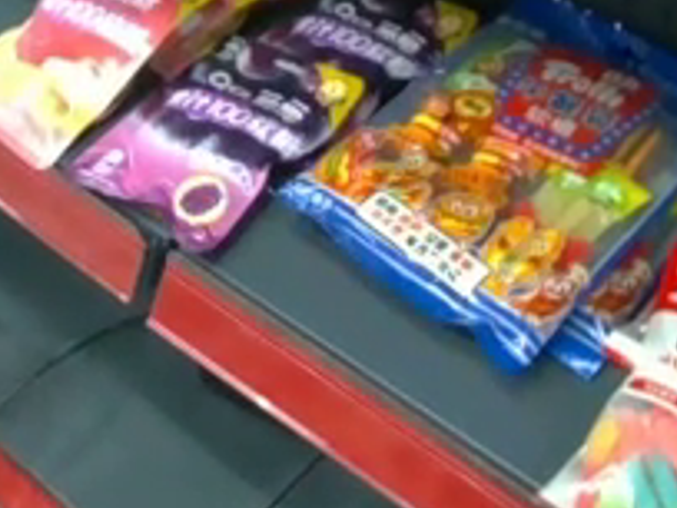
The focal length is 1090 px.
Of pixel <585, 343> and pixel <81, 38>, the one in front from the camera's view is pixel <585, 343>.
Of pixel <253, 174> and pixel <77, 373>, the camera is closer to pixel <253, 174>.
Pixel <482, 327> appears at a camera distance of 53 cm.
